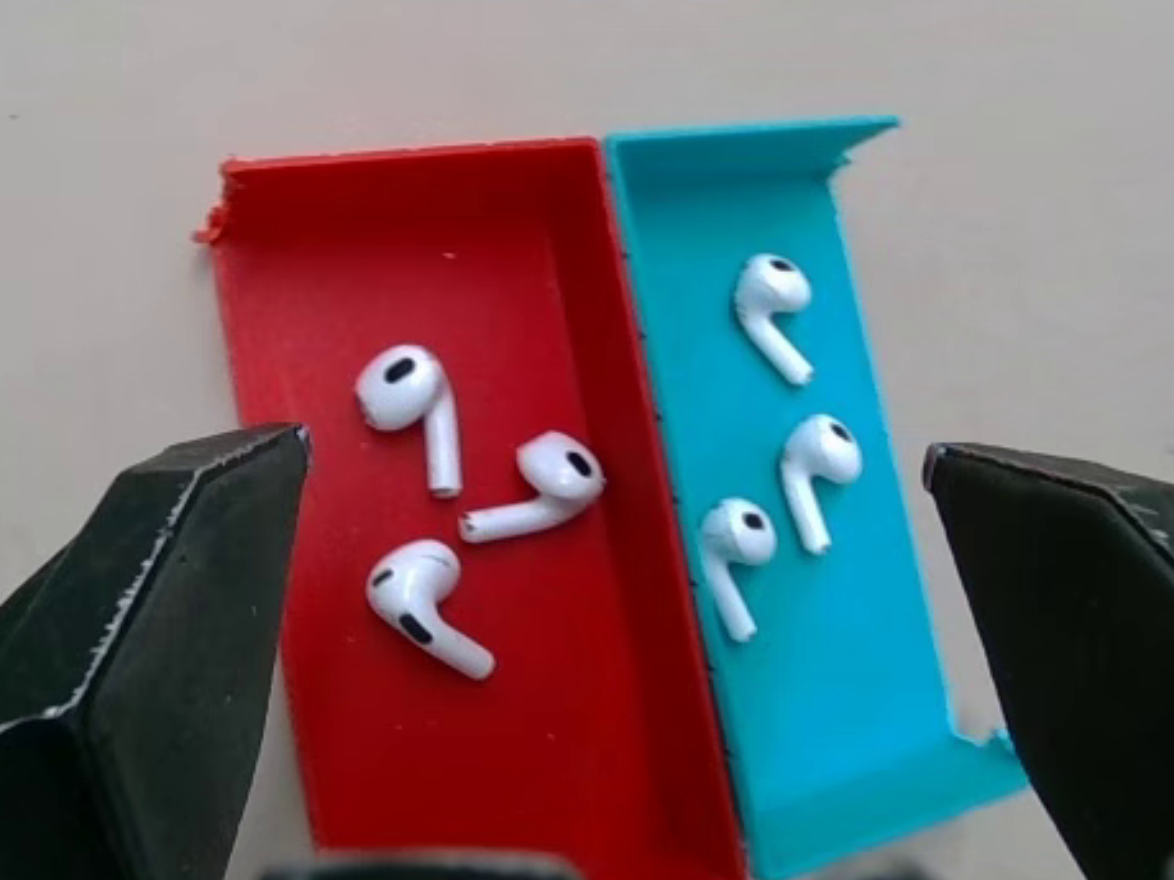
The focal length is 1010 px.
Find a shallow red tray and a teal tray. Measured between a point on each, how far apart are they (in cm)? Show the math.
Shallow red tray: at (517, 761), depth ≈ 20.1 cm
Teal tray: at (850, 686), depth ≈ 22.6 cm
Offset in the image plane ≈ 7.4 cm
Depth offset = 22.6 − 20.1 = 2.5 cm
Distance = √(offset in the image plane² + depth offset²) = √(7.4² + 2.5²) = 7.8 cm
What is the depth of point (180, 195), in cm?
20.2
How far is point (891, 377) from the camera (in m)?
0.247
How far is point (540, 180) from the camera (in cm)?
20.7
